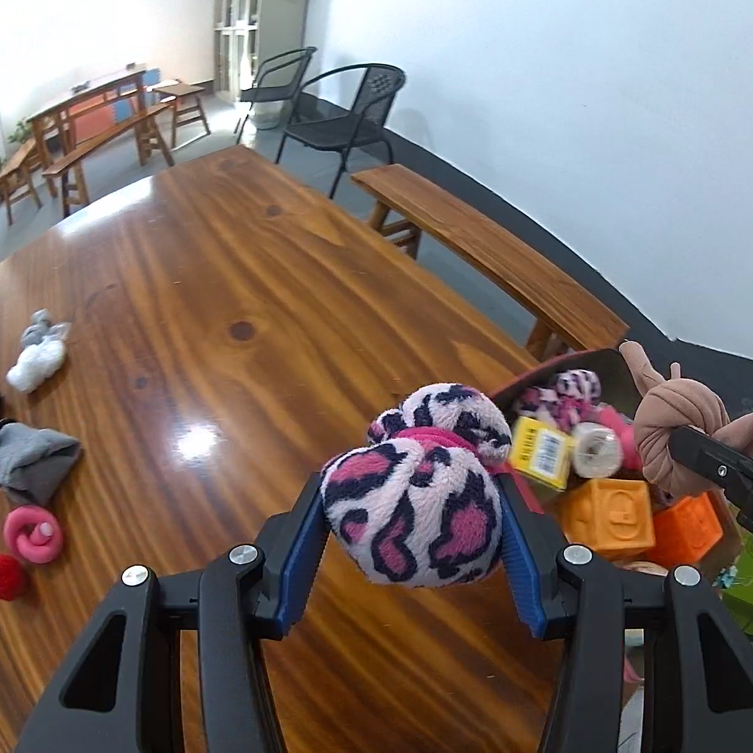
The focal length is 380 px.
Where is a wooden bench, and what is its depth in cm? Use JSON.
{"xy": [485, 251], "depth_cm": 99.3}
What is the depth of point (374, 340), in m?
0.357
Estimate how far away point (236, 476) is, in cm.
26.1
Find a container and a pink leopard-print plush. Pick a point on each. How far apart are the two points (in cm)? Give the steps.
Container: pixel (554, 367), depth: about 30.1 cm
Pink leopard-print plush: pixel (414, 508), depth: about 8.8 cm
Gap across the image: about 12.5 cm
Depth gap = 30.1 - 8.8 = 21.3 cm
Total distance = sqrt(gap across the image^2 + depth gap^2) = sqrt(12.5^2 + 21.3^2) = 24.7 cm
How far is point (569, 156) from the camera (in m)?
1.240
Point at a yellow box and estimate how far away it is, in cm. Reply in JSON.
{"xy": [538, 453], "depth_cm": 24.8}
